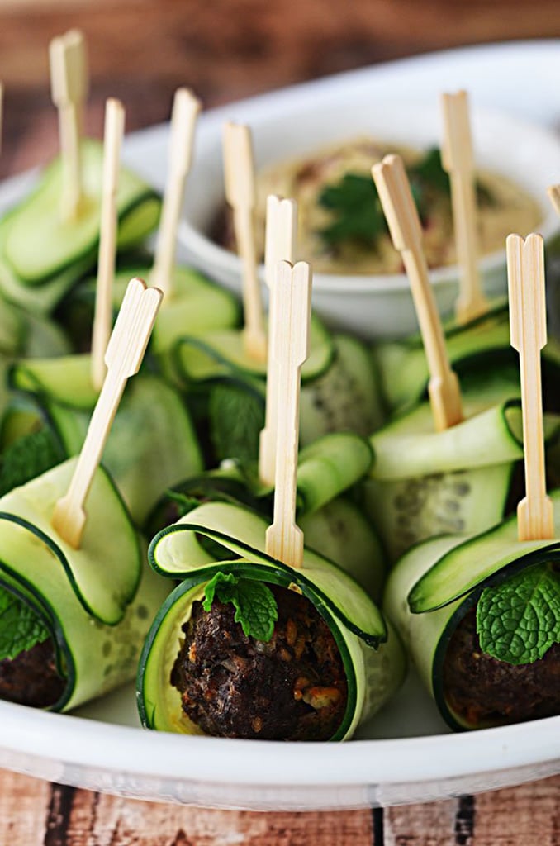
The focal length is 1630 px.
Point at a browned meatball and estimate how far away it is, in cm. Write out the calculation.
Position in the image: (263, 673)
Edge pixels: (176, 660), (345, 687)
Span in the image = √((345 − 176)² + (687 − 660)²) = 171 px
Physical span ≈ 3.4 cm
Depth = focal length × physical span / span in the image = 1630 × 3.4 / 171 = 32.4 cm
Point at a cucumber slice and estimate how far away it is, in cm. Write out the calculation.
Position in the image: (353, 650)
Edge pixels: (144, 648), (404, 666)
Span in the image = √((404 − 144)² + (666 − 648)²) = 261 px
Physical span ≈ 5.3 cm
Depth = focal length × physical span / span in the image = 1630 × 5.3 / 261 = 33.1 cm
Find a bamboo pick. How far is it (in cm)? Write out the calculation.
Position in the image: (288, 406)
Edge pixels: (286, 563), (296, 264)
Span in the image = √((296 − 286)² + (563 − 264)²) = 299 px
Physical span ≈ 6.0 cm
Depth = focal length × physical span / span in the image = 1630 × 6.0 / 299 = 32.7 cm
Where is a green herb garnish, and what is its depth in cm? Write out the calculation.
Position in the image: (367, 203)
Edge pixels: (320, 230), (482, 184)
Span in the image = √((482 − 320)² + (230 − 184)²) = 168 px
Physical span ≈ 4.8 cm
Depth = focal length × physical span / span in the image = 1630 × 4.8 / 168 = 46.6 cm
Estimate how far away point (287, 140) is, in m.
0.52
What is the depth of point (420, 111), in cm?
51.4
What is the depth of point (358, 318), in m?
0.46
